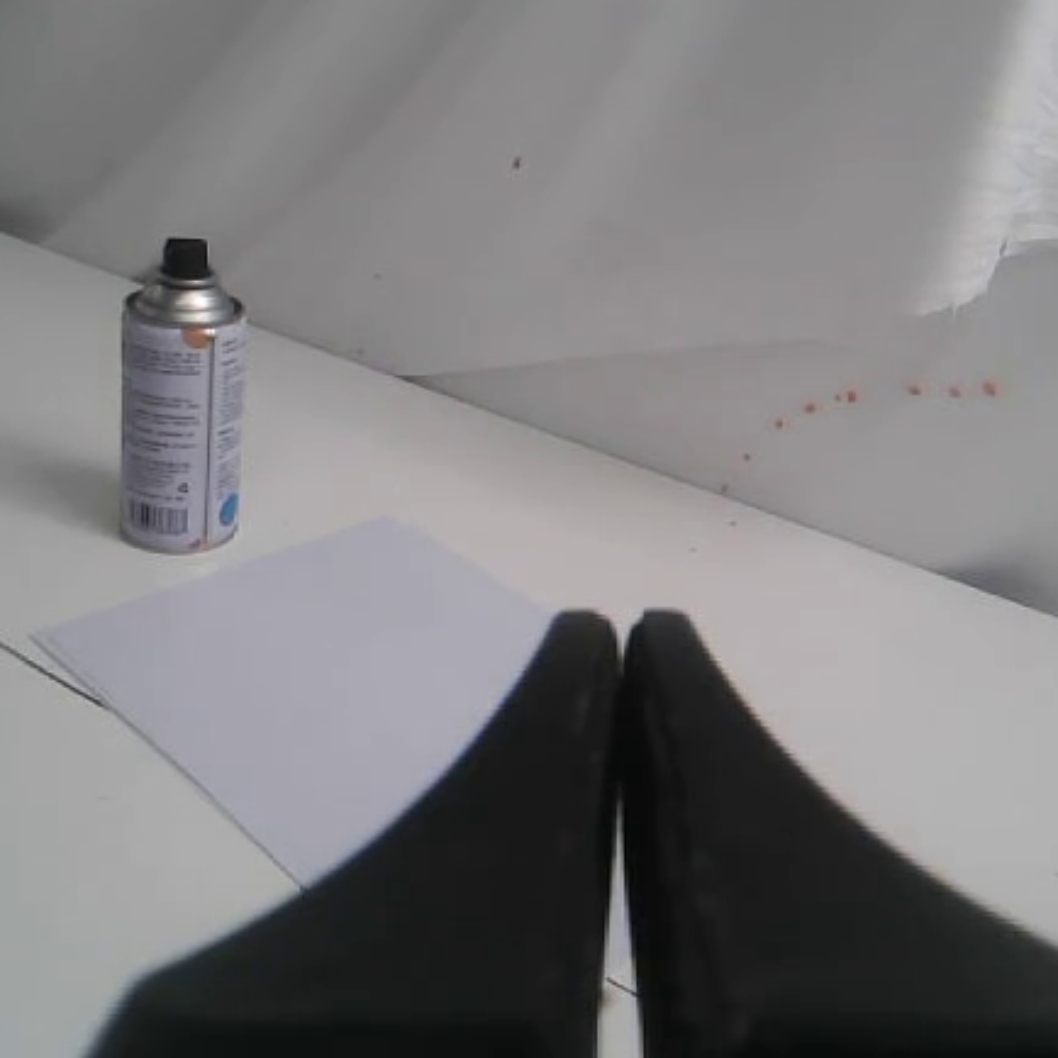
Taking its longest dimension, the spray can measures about 16.3 centimetres.
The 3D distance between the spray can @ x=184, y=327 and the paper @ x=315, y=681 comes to 18.0 centimetres.
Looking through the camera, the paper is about 55.0 centimetres away.
